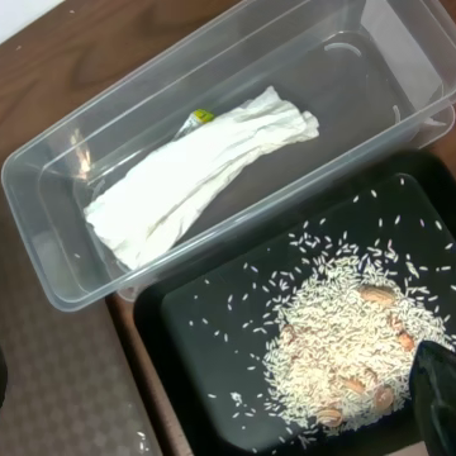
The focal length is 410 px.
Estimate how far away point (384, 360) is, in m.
0.324
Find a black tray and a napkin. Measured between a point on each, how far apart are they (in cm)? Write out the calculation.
Black tray: pixel (219, 304), depth: about 36.5 cm
Napkin: pixel (195, 179), depth: about 34.1 cm
Difference in the image plane: about 11.0 cm
Depth difference = 36.5 - 34.1 = 2.4 cm
Distance = sqrt(difference in the image plane^2 + depth difference^2) = sqrt(11.0^2 + 2.4^2) = 11.3 cm
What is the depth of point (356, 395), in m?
0.327
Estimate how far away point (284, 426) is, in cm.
34.1
